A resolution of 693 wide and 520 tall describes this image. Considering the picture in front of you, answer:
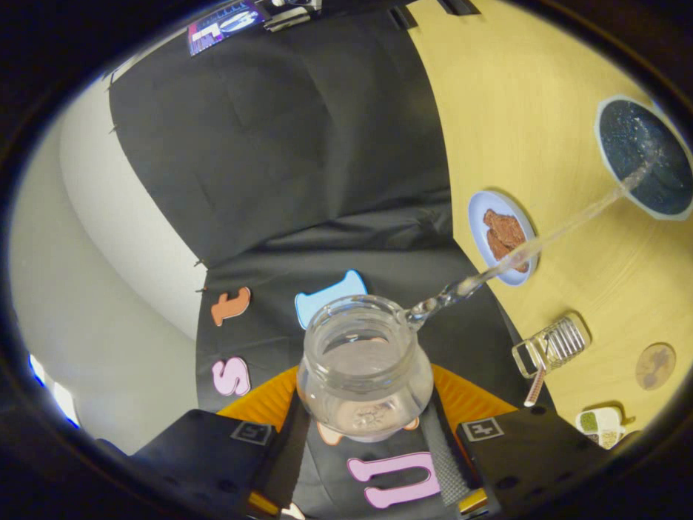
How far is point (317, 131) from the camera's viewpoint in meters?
0.679

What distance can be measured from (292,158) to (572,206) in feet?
2.701

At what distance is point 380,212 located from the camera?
3.494 feet

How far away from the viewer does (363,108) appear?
0.599 m

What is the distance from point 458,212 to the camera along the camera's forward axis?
613 millimetres

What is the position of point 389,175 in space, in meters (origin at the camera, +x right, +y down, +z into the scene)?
(0.160, -0.385, 0.893)

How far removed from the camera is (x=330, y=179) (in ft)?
2.956

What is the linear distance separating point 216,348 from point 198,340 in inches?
8.71

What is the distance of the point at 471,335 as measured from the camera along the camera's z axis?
580 mm

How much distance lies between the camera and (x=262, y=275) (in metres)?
1.218

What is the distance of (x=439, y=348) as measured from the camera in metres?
0.600

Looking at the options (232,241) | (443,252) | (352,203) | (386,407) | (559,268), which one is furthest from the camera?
(232,241)

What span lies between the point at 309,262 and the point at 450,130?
2.710ft

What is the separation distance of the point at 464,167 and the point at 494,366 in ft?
1.902

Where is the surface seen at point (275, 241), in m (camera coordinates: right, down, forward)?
(-0.377, -0.112, 1.251)

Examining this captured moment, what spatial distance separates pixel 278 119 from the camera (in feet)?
1.972

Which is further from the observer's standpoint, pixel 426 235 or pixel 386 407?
pixel 426 235

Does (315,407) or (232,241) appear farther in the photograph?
(232,241)

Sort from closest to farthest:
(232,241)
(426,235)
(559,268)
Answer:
(559,268) → (426,235) → (232,241)

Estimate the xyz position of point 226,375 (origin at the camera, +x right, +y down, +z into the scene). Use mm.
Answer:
(-540, 560, 846)

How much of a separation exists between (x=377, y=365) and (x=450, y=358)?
602 millimetres

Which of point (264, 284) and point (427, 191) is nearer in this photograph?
point (427, 191)

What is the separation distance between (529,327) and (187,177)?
1.217 metres
